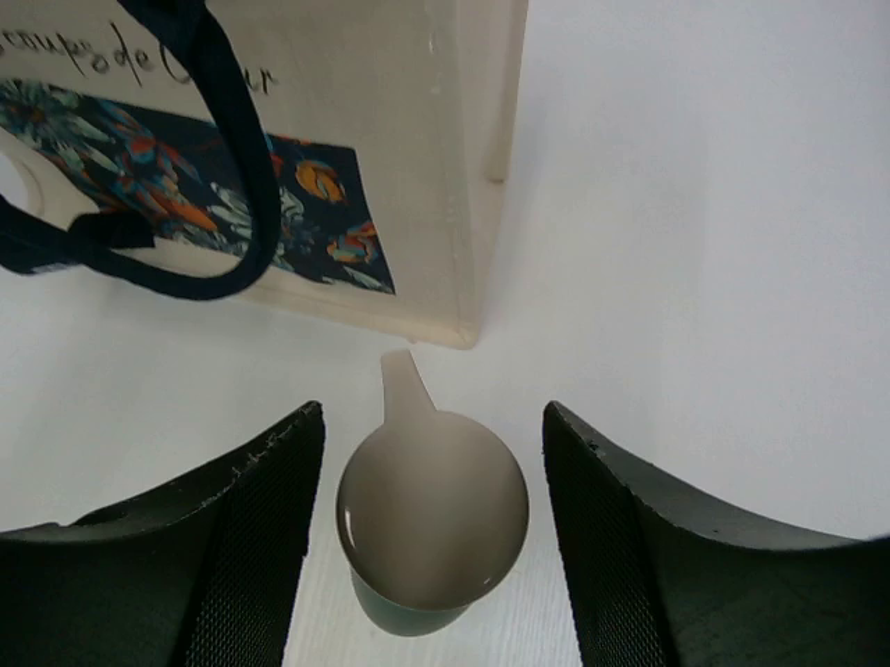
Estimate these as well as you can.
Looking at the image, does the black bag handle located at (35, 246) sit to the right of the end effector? no
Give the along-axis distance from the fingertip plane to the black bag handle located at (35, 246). roughly 0.133 m
